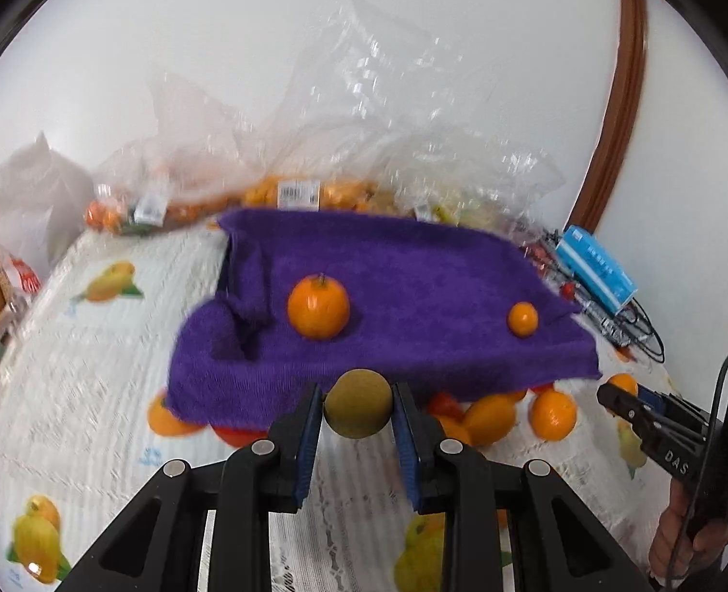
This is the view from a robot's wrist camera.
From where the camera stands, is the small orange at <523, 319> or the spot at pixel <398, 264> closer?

The small orange at <523, 319>

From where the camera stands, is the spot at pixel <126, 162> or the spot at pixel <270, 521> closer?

The spot at pixel <270, 521>

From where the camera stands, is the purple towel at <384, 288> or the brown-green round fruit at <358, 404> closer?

The brown-green round fruit

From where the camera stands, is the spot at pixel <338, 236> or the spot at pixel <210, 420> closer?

The spot at pixel <210, 420>

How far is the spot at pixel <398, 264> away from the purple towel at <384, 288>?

~50 mm

